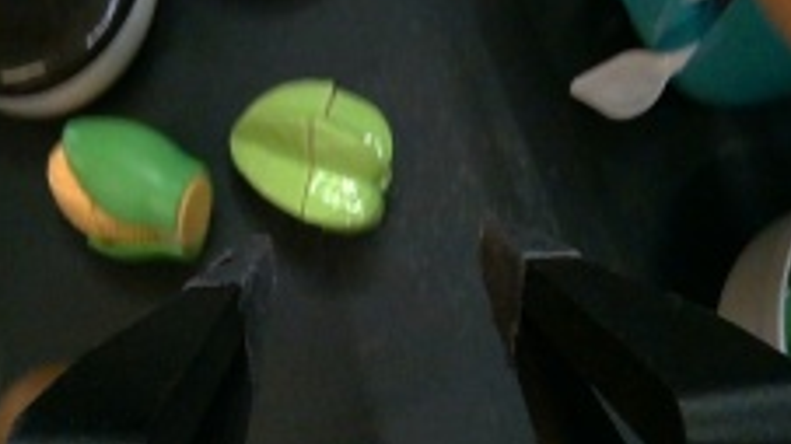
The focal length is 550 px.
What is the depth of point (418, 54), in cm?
27.9
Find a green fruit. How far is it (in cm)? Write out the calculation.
Location: (323, 152)
Endpoints: (242, 115), (386, 187)
Size in the image = sqrt((386 - 242)^2 + (187 - 115)^2) = 161 px
True size ≈ 7.0 cm
Distance from the camera = focal length * true size / size in the image = 550 * 7.0 / 161 = 23.9 cm
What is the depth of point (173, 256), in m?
0.247
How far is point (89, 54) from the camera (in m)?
0.251
